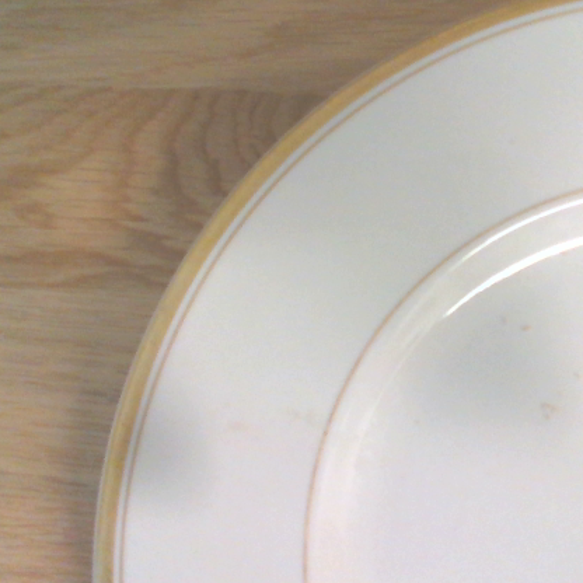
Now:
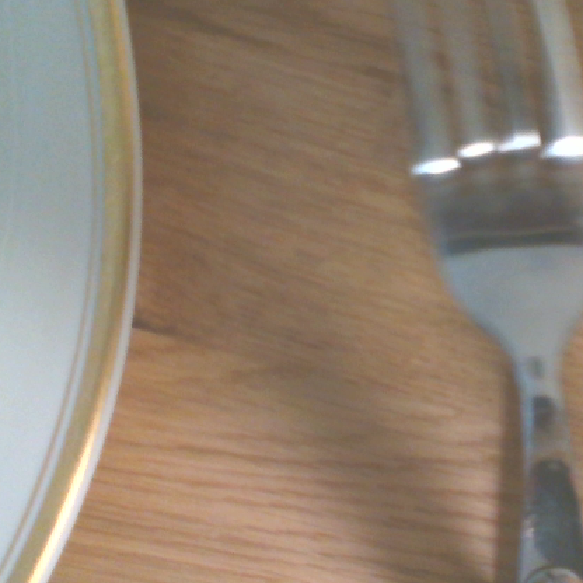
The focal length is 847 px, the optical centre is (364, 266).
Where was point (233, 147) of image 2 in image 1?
out of view
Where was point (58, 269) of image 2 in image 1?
out of view
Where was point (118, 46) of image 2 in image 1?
out of view
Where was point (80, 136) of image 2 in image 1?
out of view
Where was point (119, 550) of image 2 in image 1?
out of view
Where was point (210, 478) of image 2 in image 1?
out of view
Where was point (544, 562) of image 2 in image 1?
out of view
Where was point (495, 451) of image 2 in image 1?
out of view
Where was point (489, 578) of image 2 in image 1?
out of view
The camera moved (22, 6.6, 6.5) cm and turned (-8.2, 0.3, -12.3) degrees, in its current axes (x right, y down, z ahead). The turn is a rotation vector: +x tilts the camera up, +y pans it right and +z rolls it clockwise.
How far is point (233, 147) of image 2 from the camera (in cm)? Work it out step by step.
In image 1: out of view, so can't triangulate
Depth by eye ≈ 13.8 cm
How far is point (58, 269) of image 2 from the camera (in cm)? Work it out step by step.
In image 1: out of view, so can't triangulate
Depth by eye ≈ 11.9 cm
